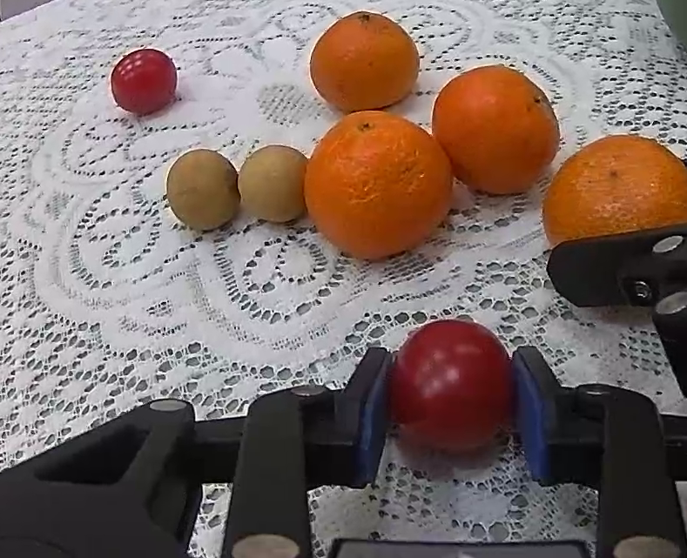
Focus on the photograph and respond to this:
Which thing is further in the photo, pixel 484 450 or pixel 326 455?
pixel 484 450

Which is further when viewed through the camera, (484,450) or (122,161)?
(122,161)

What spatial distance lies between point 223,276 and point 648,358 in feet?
0.440

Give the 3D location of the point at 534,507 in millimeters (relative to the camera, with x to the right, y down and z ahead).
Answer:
(43, 55, 144)

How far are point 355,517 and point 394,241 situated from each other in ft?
0.267

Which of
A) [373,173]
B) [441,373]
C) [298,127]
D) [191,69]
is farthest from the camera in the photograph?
[191,69]

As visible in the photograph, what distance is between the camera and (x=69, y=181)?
0.267m

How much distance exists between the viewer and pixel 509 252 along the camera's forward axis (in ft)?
0.659

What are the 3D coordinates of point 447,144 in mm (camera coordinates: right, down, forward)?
(33, -43, 203)

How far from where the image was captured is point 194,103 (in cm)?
29.3

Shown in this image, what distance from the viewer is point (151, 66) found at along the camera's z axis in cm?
28.1

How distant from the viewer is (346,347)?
0.185 metres

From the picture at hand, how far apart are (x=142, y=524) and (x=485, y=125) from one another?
16.3 cm

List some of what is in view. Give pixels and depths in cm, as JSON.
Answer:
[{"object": "red cherry tomato", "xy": [451, 384], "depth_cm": 13.5}]

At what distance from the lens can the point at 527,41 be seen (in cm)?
29.1

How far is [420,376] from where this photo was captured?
0.138m

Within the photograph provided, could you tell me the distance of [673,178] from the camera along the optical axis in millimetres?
159

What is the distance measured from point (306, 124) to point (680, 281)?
0.180 m
